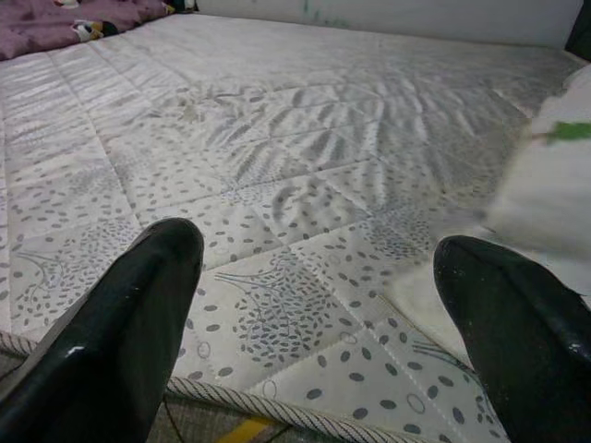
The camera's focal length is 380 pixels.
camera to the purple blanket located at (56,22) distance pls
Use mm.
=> 925 millimeters
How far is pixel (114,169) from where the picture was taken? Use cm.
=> 41.5 centimeters
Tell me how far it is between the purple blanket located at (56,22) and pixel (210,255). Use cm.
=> 95.7 centimeters
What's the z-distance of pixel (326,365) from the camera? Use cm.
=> 23.3 centimeters
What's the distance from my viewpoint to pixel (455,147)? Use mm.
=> 526 millimeters
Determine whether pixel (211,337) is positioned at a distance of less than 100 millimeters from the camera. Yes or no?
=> no
